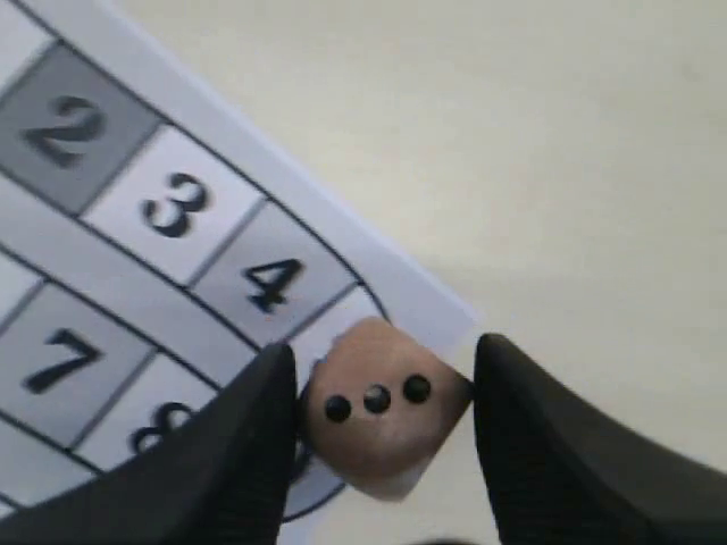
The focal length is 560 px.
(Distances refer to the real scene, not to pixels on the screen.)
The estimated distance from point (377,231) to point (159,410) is 10.5 centimeters.
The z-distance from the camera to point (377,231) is 22.4 centimeters.
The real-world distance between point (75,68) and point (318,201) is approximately 9.6 centimeters.
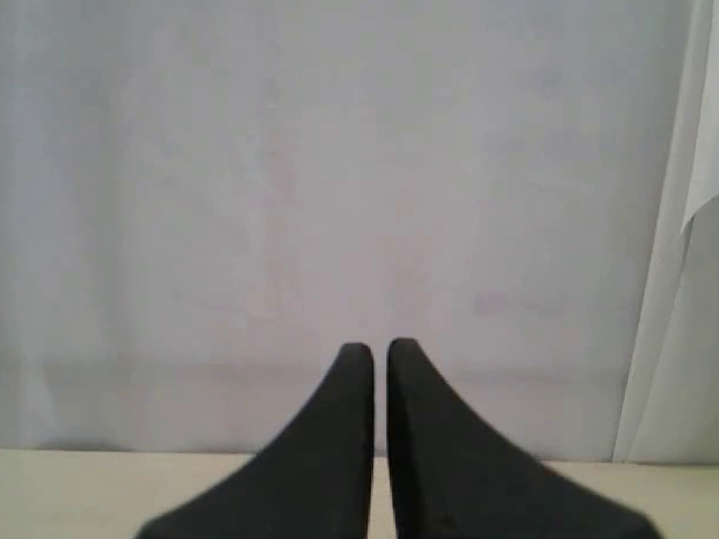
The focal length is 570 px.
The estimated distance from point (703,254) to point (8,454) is 87.0 centimeters.
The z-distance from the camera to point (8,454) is 71.3 centimeters.
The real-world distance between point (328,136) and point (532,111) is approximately 23.9 centimeters.
